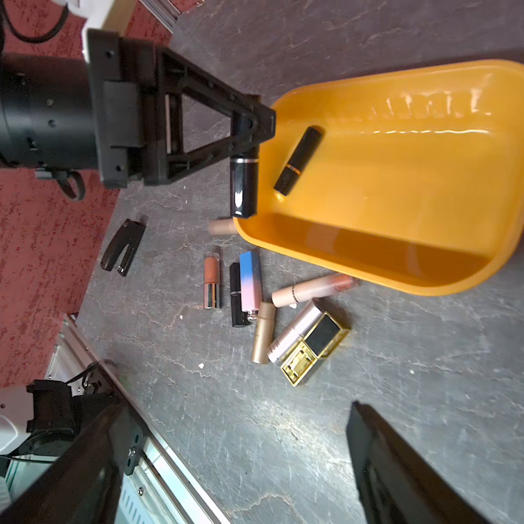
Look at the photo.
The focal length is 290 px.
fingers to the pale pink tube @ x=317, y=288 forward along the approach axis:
19.9 cm
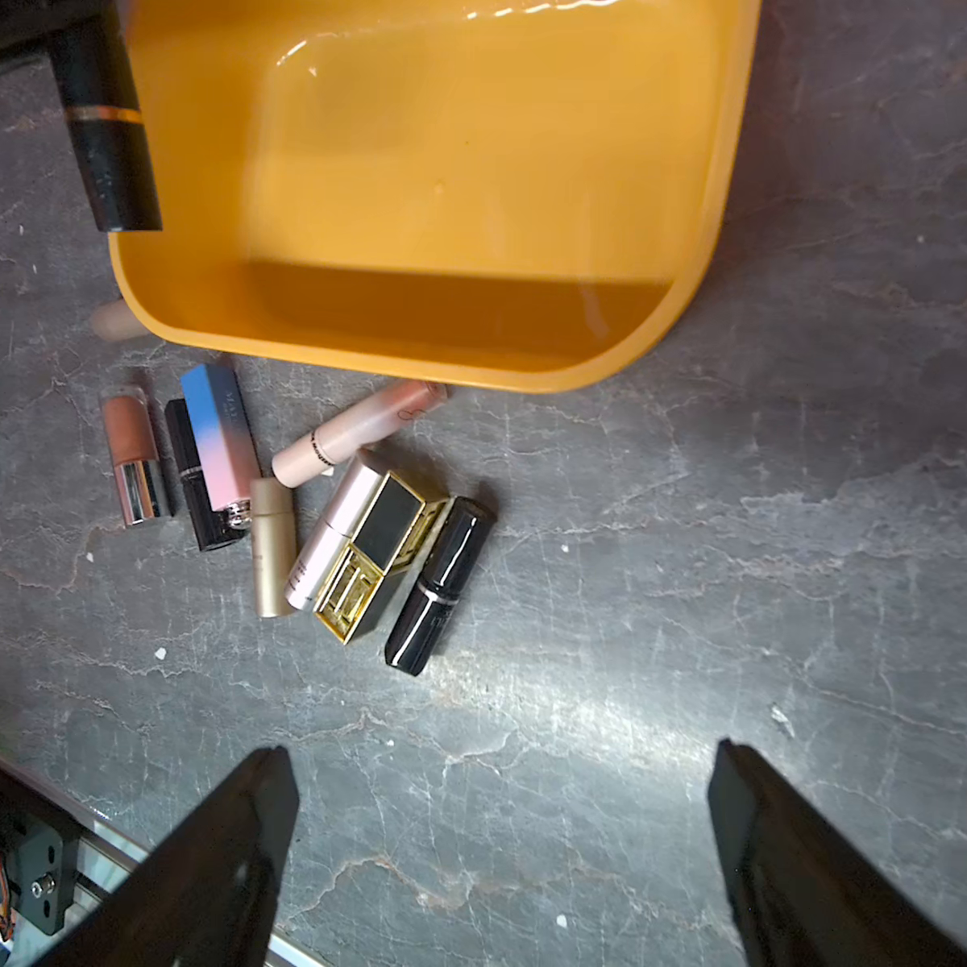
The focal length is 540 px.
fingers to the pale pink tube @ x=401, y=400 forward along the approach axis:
16.4 cm
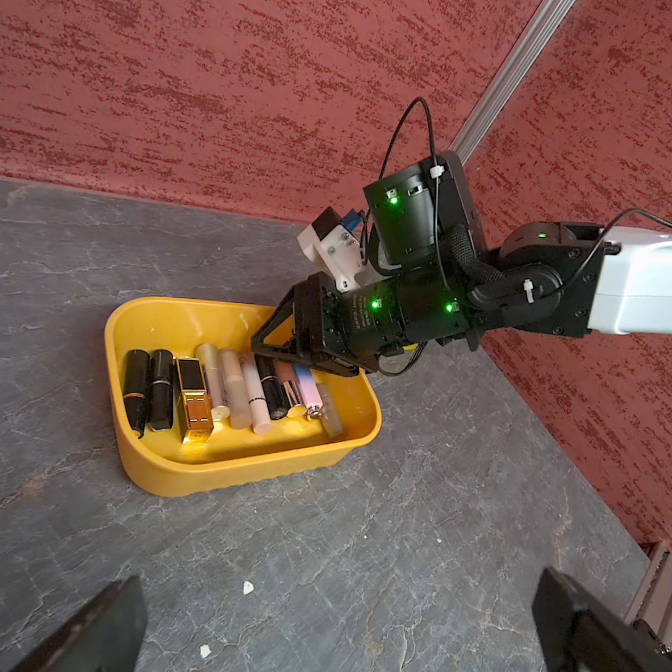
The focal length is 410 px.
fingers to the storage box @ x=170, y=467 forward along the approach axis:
15.6 cm
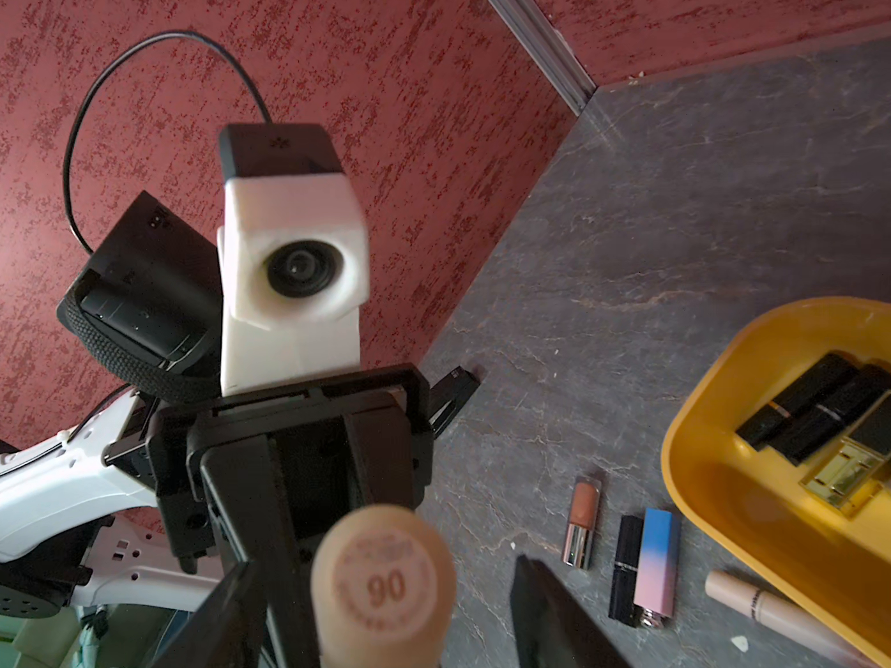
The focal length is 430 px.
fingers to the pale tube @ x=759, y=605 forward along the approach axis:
11.5 cm
